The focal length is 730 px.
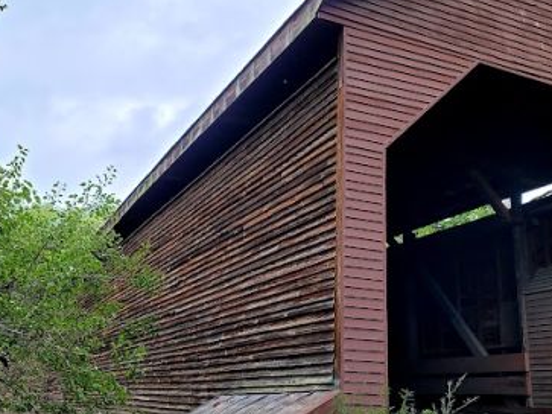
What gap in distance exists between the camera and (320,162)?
23.9 ft

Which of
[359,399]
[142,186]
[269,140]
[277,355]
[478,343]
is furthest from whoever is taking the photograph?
[142,186]

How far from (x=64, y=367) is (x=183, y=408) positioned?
294cm

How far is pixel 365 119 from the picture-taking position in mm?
6833

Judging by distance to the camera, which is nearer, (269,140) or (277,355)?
(277,355)

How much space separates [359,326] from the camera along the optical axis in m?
6.18

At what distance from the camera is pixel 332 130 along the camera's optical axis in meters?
7.12

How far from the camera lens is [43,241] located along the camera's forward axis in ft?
27.5

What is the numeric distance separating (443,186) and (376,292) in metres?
6.55

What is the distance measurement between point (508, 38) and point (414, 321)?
6867 mm

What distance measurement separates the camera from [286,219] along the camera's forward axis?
25.9 ft

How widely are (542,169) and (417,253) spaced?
3.25 metres

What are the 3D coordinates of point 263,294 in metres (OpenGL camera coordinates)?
(-0.13, -0.97, -8.05)

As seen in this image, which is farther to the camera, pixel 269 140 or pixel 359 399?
pixel 269 140

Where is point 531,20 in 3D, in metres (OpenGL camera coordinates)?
(2.84, 2.07, -8.06)

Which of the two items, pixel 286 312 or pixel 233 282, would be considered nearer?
pixel 286 312

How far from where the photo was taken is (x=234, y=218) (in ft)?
31.2

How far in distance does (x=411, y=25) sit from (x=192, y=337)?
205 inches

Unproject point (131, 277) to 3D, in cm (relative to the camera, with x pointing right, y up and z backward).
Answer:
(-192, -94, -970)

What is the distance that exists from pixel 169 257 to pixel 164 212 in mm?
1312

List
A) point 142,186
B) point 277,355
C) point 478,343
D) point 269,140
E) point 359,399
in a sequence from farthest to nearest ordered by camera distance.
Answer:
point 142,186 → point 478,343 → point 269,140 → point 277,355 → point 359,399

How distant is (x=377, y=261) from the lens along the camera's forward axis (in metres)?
6.46

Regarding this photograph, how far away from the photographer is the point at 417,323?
44.4 feet
